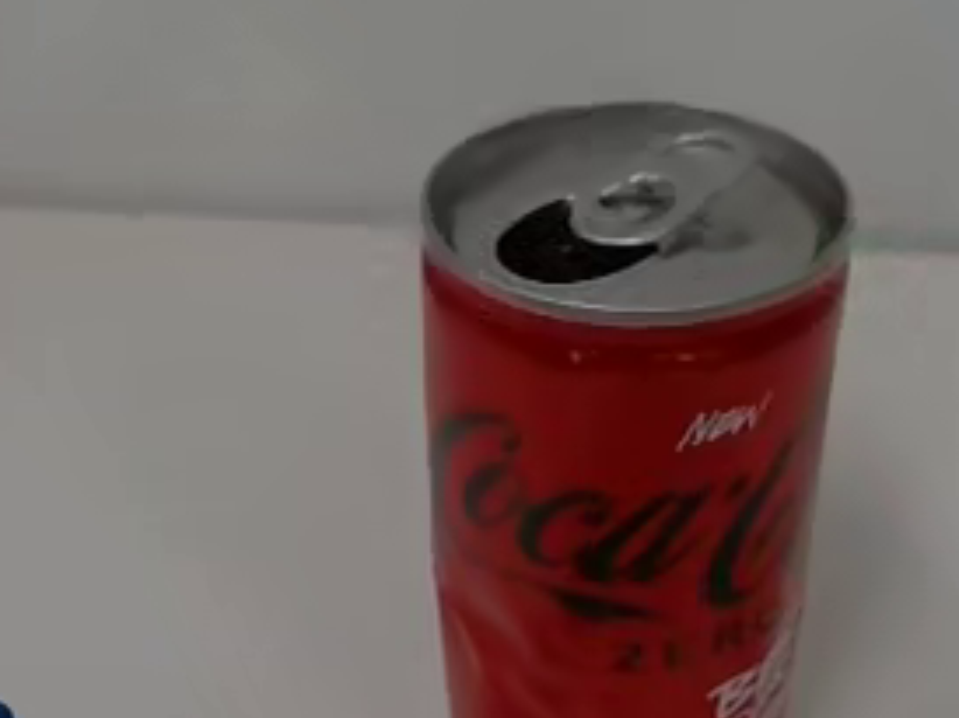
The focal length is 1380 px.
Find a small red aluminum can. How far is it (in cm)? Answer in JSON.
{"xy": [635, 492], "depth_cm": 15.9}
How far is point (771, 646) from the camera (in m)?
0.186
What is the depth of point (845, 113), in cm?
33.8
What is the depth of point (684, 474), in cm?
15.8
